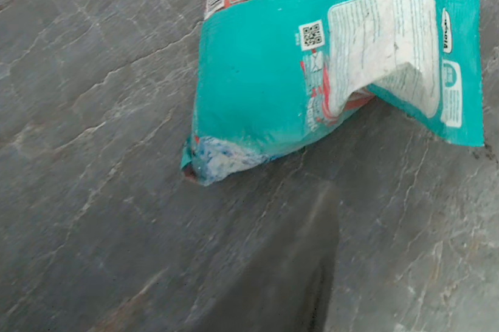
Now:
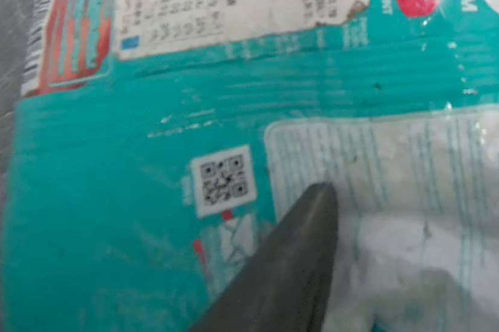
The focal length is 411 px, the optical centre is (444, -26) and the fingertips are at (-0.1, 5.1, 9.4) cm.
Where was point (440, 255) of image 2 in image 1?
[404, 56]
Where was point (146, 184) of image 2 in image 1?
[278, 35]
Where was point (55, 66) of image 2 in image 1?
out of view
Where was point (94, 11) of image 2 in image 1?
out of view
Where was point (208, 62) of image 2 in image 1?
out of view
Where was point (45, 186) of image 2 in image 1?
[228, 44]
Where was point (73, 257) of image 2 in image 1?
[247, 77]
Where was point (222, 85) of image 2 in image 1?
out of view
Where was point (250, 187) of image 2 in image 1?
[322, 39]
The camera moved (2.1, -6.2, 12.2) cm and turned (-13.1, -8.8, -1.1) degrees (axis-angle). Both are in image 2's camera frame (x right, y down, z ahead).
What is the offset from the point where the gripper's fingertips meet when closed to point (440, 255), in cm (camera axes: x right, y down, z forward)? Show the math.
In image 1: (404, 56)
Lens distortion: small
With the camera's turn undone = (404, 56) rotated by (13.1, 8.8, 1.1) degrees = (467, -39)
Parallax in y = -39 - 255 = -294 px
Pixels from centre = -39 - (-26) = -13 px
Depth = (focal length * move down - pixels from centre * move ahead) / parallax = (411 * (-6.2) - (-13) * 12.2) / (-294) = (-2548.2 - (-158.6)) / (-294) = -2389.6 / (-294) = 8.1 cm
Right of the camera ~ -0.1 cm
Down from the camera ~ 5.2 cm
From the fingertips = (right, down, depth) - fingertips = (-0.1, 5.2, 8.1) - (-0.1, 5.1, 9.4) = (0.0, 0.1, -1.3) cm
Would the fingertips close on that exact spot? yes
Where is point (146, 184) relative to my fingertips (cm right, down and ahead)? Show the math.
In image 1: (278, 35)
Lens distortion: small
With the camera's turn undone = (278, 35) rotated by (13.1, 8.8, 1.1) degrees = (348, -63)
Parallax in y = -63 - 184 = -247 px
Pixels from centre = -63 - (-26) = -37 px
Depth = (focal length * move down - pixels from centre * move ahead) / parallax = (411 * (-6.2) - (-37) * 12.2) / (-247) = (-2548.2 - (-451.4)) / (-247) = -2096.8 / (-247) = 8.5 cm
Right of the camera ~ -6.2 cm
Down from the camera ~ 4.1 cm
From the fingertips = (right, down, depth) - fingertips = (-6.2, 4.1, 8.5) - (-0.1, 5.1, 9.4) = (-6.1, -1.0, -0.9) cm
Would the fingertips close on that exact spot? no
